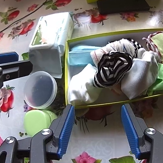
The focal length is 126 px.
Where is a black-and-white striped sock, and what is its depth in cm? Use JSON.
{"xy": [114, 69], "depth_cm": 20.4}
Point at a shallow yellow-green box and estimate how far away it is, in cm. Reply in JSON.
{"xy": [122, 34], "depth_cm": 27.7}
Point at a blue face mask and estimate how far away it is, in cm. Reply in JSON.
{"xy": [79, 56], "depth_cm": 25.8}
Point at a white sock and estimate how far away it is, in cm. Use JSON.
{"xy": [82, 87], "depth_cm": 20.9}
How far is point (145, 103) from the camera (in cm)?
23.7
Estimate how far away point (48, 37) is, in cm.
24.5
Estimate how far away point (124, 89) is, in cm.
20.6
